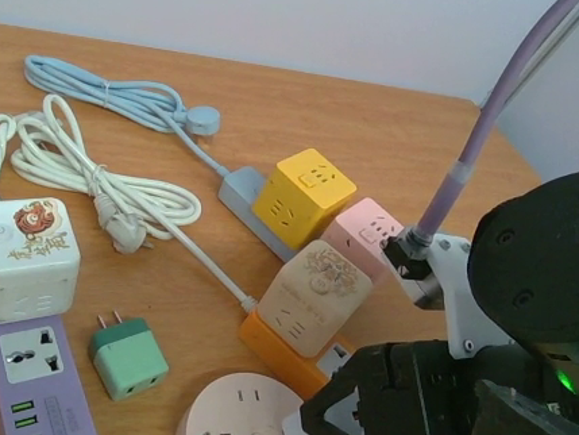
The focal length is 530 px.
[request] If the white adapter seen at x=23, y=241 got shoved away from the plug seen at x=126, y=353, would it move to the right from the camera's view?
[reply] No
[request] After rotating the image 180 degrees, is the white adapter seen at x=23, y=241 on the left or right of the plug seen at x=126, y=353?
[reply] Right
